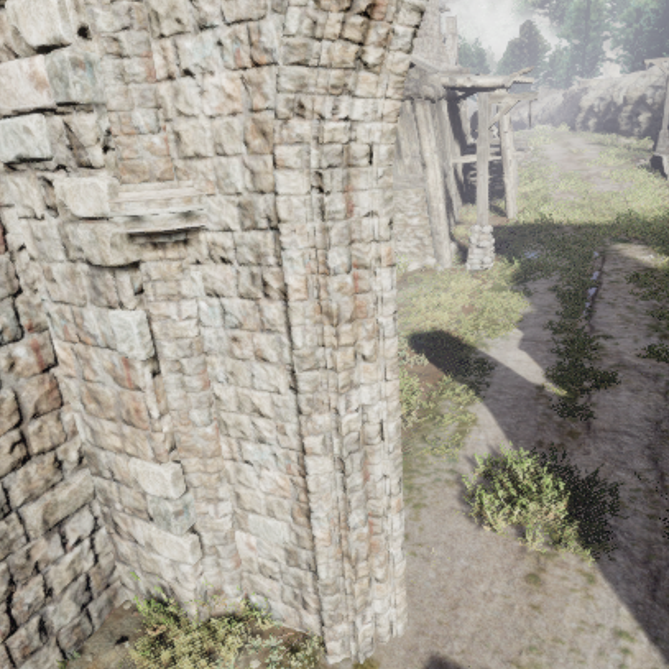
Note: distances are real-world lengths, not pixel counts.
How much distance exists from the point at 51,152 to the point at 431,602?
5969 mm

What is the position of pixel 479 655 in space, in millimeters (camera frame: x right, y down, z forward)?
(1496, 3310, 5341)

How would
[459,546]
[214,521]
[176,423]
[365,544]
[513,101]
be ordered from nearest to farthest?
[365,544] < [176,423] < [214,521] < [459,546] < [513,101]

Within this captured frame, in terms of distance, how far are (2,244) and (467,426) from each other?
6.92m

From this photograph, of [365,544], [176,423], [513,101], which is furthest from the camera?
[513,101]

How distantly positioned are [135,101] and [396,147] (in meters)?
12.4

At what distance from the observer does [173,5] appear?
407cm

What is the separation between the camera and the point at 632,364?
980 cm

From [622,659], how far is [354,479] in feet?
10.8

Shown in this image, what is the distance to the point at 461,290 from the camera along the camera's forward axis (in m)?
14.3

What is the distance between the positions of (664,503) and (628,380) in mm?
3057

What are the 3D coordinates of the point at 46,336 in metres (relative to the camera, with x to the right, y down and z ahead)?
(-2.96, 0.02, 5.48)

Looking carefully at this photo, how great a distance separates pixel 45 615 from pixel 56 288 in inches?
141

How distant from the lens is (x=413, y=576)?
629 cm

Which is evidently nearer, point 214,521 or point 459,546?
point 214,521

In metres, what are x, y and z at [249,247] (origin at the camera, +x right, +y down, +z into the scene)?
(-0.72, -0.74, 4.50)

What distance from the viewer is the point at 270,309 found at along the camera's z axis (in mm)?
4625

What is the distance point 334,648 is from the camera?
17.9ft

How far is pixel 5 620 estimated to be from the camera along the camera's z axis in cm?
536

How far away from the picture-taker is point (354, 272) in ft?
13.9

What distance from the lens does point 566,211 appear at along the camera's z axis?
61.9ft

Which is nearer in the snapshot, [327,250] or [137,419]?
[327,250]

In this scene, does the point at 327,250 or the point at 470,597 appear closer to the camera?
the point at 327,250
